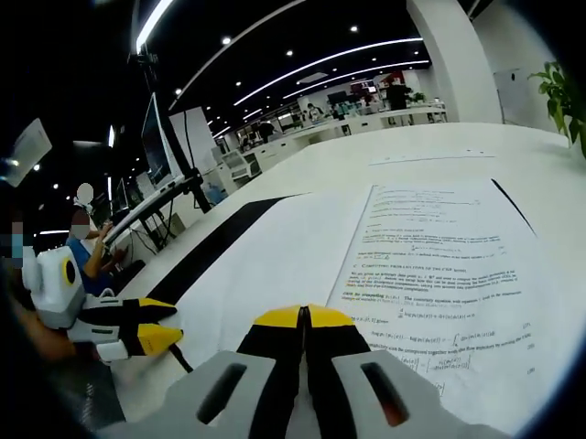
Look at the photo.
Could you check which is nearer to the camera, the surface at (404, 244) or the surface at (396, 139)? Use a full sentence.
Of the surface at (404, 244) and the surface at (396, 139), the camera is closer to the surface at (404, 244).
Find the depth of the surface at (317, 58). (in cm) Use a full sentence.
The surface at (317, 58) sits 352.1 cm from the camera.
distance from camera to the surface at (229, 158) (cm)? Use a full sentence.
The surface at (229, 158) appears at a camera distance of 305.4 cm.
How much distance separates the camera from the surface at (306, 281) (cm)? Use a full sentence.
The surface at (306, 281) sits 15.4 cm from the camera.
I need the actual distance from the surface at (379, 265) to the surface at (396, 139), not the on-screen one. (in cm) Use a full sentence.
The surface at (396, 139) lies at a distance from the surface at (379, 265) of about 57.2 cm.
